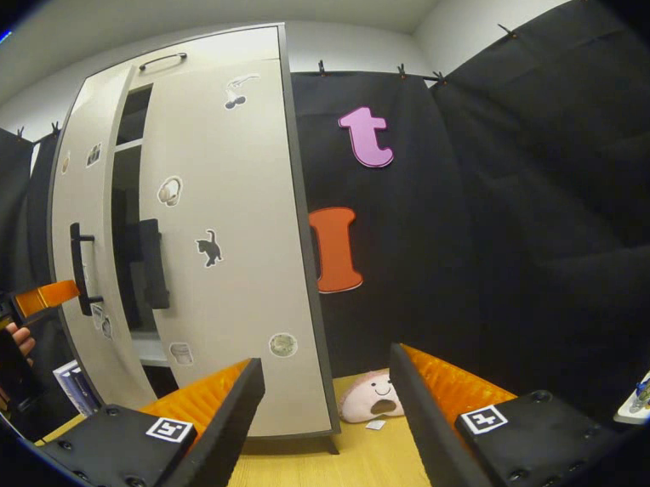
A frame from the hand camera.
how far away is the point at <351, 62> from the camera in this shot
(Unit: centimetres) 119.8 cm.
Is the point at <173, 212> at less than 25 cm from the camera? No.
Need to know if the point at <392, 194> is further from the camera than the point at <298, 442>. Yes.
depth of the point at <278, 416>
(Unit: centimetres) 38.6 cm.
Is the separation between the point at <399, 46> and the camera under 300 cm? Yes.
Where along the depth axis is the point at <284, 291>, counting from the camera? (Unit: centimetres) 39.3 cm.
